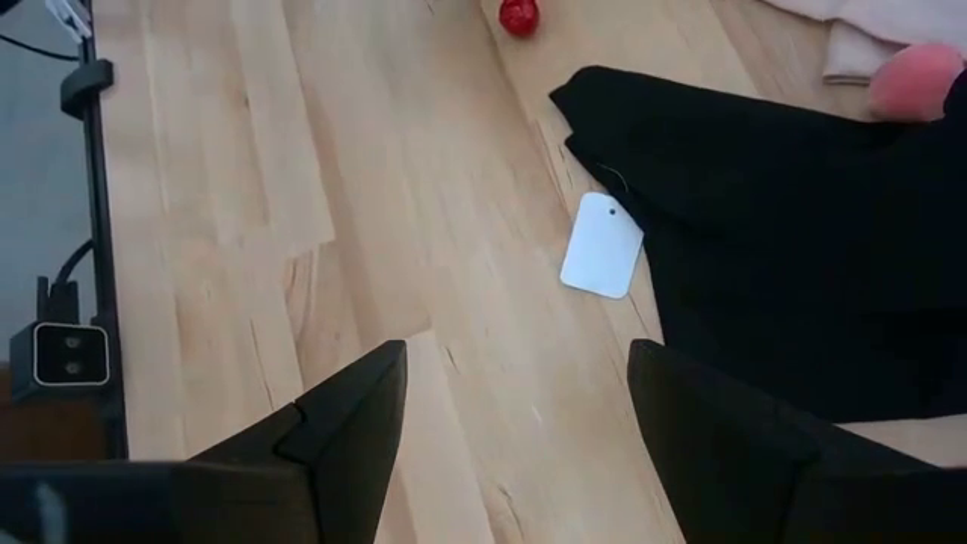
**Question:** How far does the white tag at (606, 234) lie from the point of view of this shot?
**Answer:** 0.258 m

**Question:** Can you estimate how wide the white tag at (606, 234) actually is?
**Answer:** 0.036 m

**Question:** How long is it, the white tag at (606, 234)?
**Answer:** 0.050 m

